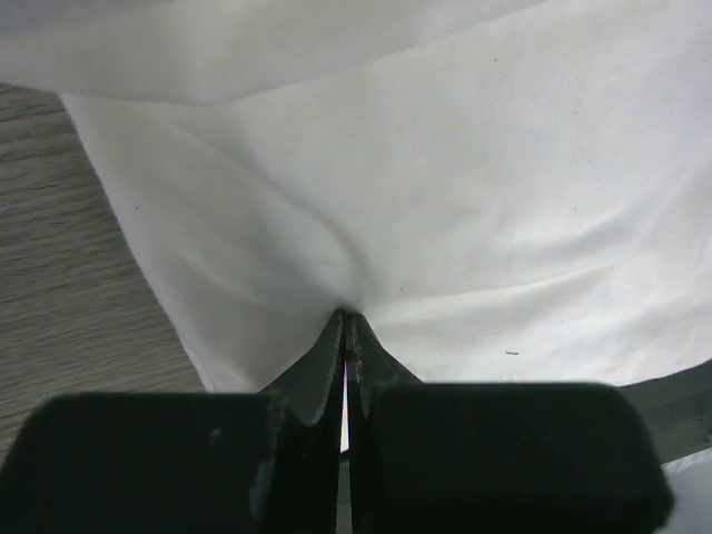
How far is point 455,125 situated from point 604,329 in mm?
119

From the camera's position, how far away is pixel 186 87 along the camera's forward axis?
10.2 centimetres

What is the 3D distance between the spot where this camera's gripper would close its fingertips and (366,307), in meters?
0.008

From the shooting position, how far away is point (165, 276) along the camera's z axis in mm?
128

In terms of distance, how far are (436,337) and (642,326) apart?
96 mm

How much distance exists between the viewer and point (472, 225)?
0.14m

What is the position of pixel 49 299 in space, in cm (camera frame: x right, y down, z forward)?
(-8.8, 0.9, 12.4)

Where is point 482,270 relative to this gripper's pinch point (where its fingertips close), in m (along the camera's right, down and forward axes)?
(0.047, -0.018, 0.002)

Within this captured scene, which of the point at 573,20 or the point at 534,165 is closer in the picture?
the point at 573,20

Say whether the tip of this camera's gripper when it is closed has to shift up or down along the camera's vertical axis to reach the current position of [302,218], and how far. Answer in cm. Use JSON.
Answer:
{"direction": "up", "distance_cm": 3.3}

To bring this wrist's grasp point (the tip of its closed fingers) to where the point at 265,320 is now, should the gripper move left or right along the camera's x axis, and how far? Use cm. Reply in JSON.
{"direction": "left", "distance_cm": 2.7}

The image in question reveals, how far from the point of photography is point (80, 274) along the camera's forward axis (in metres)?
0.12

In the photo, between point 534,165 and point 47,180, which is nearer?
point 47,180

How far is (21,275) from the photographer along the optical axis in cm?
11.8

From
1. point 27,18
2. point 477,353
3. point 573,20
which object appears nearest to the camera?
point 27,18

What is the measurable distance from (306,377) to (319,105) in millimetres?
68

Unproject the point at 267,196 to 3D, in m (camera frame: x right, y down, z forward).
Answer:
(-0.025, -0.020, 0.120)

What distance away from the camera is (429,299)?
0.15m

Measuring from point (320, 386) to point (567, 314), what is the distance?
12.8 centimetres

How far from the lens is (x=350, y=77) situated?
10.9 centimetres

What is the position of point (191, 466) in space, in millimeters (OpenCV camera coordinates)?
(-12, 14, 30)

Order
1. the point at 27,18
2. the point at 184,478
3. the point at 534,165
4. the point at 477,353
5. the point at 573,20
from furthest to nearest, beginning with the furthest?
the point at 477,353 > the point at 534,165 > the point at 573,20 > the point at 27,18 > the point at 184,478

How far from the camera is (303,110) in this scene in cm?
11.1

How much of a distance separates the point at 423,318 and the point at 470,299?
1.8cm

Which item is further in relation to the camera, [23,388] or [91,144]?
[23,388]

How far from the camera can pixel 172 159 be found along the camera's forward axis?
0.11 metres
